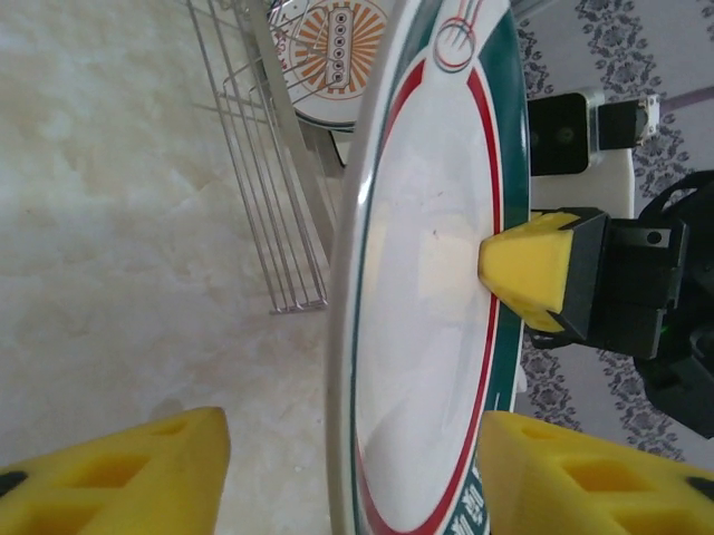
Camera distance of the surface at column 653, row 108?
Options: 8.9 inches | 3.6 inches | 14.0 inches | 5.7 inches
8.9 inches
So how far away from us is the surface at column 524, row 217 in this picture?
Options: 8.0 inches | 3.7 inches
8.0 inches
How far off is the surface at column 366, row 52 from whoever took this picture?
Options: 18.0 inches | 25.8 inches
18.0 inches
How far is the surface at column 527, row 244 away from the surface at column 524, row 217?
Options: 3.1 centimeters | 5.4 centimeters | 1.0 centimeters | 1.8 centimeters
3.1 centimeters
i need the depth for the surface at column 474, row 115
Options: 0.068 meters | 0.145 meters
0.145 meters
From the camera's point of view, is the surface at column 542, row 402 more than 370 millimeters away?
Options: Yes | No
Yes
